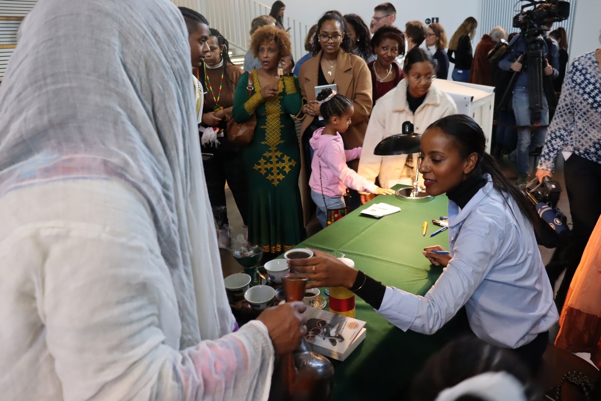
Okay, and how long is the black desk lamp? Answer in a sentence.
It measures roughly 0.43 meters.
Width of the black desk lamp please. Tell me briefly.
0.25 meters
